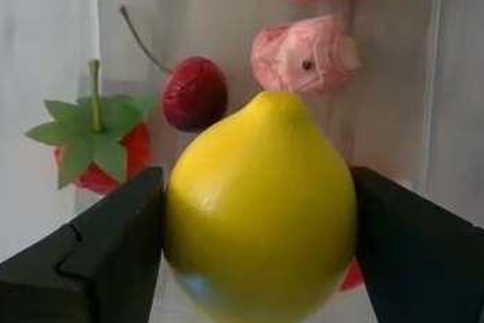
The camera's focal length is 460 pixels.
Would you mind estimating how wide the yellow lemon near x=260, y=212 is?
Answer:
4.3 centimeters
How much distance separates the camera from the cherry near x=197, y=90?
Answer:
14.1 centimeters
Estimate how far from the lens the yellow lemon near x=260, y=212 is.
Answer:
8.5 centimeters
